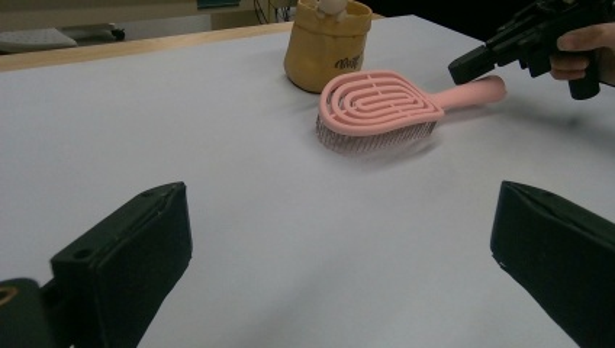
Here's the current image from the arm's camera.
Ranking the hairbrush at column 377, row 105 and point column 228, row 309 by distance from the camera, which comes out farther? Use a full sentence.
Depth comparison of the hairbrush at column 377, row 105 and point column 228, row 309: the farther is the hairbrush at column 377, row 105.
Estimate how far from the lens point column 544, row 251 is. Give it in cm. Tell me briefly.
Point column 544, row 251 is at a depth of 7.4 centimeters.
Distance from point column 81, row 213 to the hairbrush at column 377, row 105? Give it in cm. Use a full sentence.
A straight line from the hairbrush at column 377, row 105 to point column 81, row 213 would be 21.8 centimeters long.
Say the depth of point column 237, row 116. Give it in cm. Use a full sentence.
Point column 237, row 116 has a depth from the camera of 28.0 centimeters.
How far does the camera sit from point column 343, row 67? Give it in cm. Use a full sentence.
Measured from the camera, point column 343, row 67 is 31.7 centimeters away.
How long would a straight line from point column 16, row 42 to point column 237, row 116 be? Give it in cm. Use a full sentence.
The estimated distance from point column 237, row 116 to point column 16, row 42 is 176.1 centimeters.
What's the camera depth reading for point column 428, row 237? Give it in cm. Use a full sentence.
Judging by eye, point column 428, row 237 is 20.2 centimeters from the camera.
